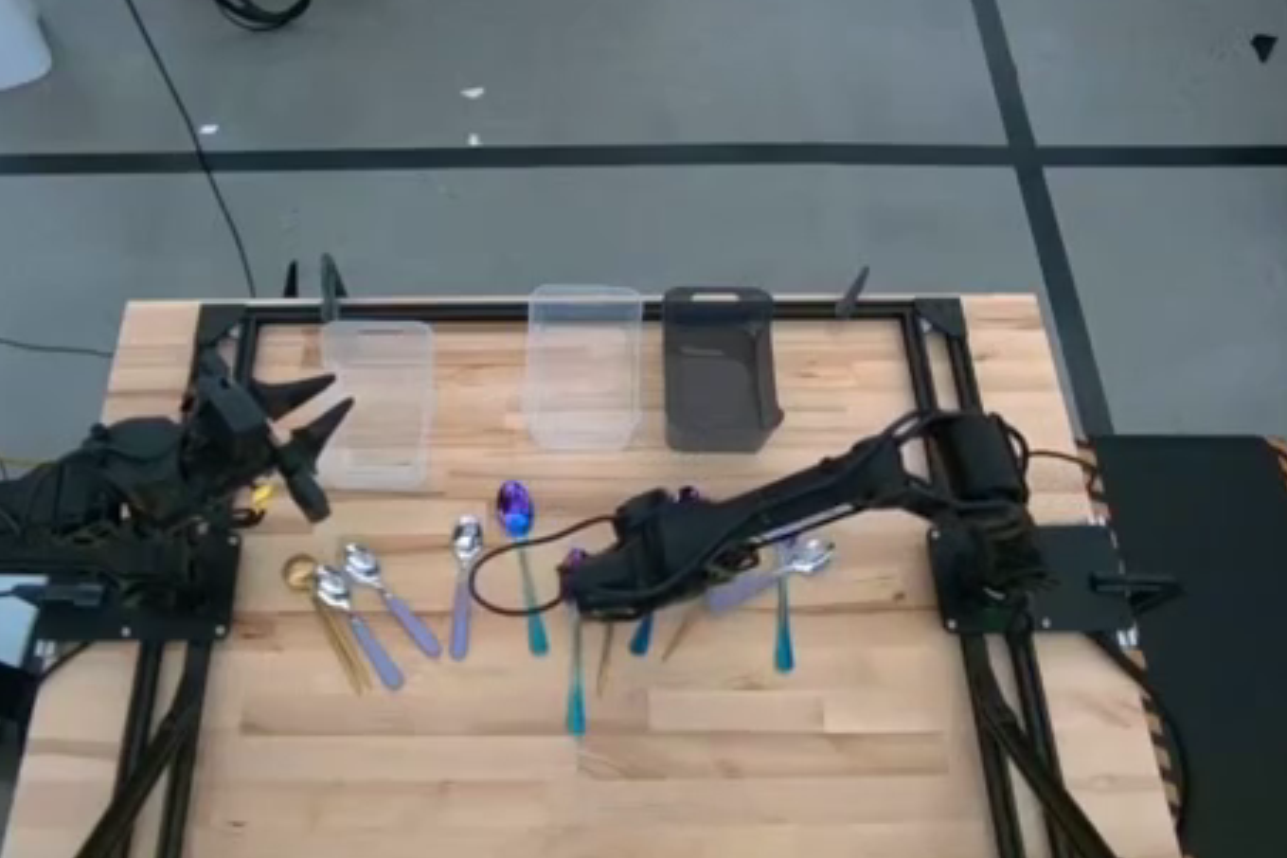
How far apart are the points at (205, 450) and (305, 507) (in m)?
0.100
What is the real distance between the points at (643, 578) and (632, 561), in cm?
1.9
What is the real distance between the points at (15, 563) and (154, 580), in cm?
12.5
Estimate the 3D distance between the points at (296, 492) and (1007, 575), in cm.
68.8
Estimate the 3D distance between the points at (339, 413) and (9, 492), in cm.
28.2
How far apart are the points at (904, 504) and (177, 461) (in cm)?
58.2
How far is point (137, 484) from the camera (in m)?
0.708
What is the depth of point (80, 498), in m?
0.760
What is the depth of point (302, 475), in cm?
79.5
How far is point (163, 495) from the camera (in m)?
0.739
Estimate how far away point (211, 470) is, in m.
0.785
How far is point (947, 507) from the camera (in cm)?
68.8
